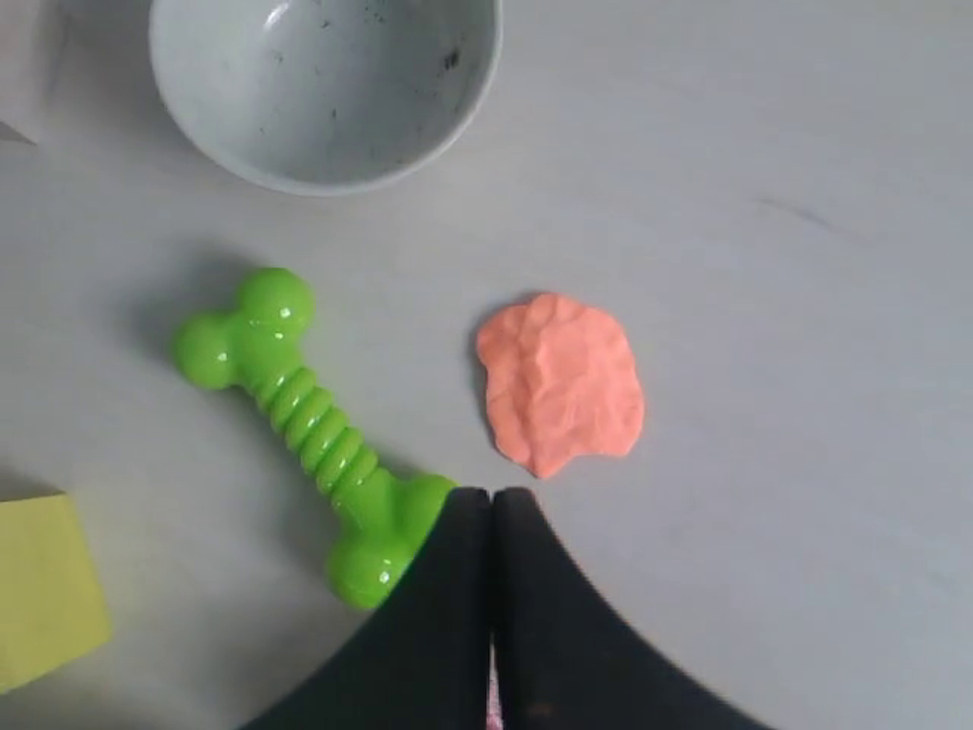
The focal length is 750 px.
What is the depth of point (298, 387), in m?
0.29
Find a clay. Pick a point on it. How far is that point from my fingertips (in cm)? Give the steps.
Where the fingertips would meet: at (494, 545), depth ≈ 12.0 cm
Clay: at (566, 399), depth ≈ 29.9 cm
Ahead = object depth − fingertip depth = 29.9 − 12.0 = 17.9 cm
Right of the fingertips ≈ 3.1 cm
Down from the fingertips ≈ -0.8 cm
Distance = √(ahead² + right² + down²) = √(17.9² + 3.1² + (-0.8)²) = 18.2 cm
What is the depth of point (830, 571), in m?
0.29
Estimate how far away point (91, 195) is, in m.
0.33
